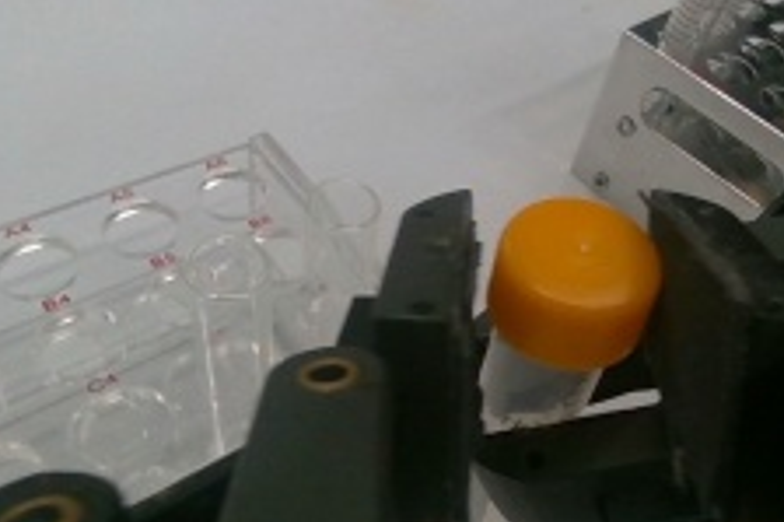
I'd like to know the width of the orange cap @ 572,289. about 0.021 m
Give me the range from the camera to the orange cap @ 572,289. about 0.094 m
